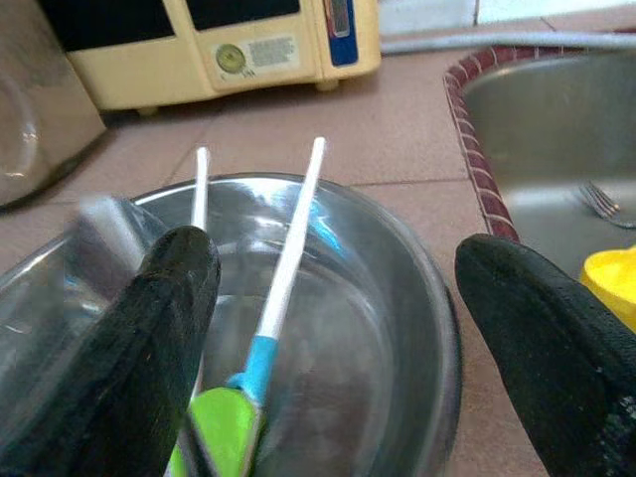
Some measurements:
what is distance of point (21, 238) to the camera
Use a full sentence.
=> Along the camera's viewing axis, point (21, 238) is 22.2 cm out.
what is distance of point (398, 112) to the camera
Use a full sentence.
=> Along the camera's viewing axis, point (398, 112) is 26.9 cm out.
what is distance of point (489, 333) to the camera
Use a full sentence.
=> Along the camera's viewing axis, point (489, 333) is 8.7 cm out.
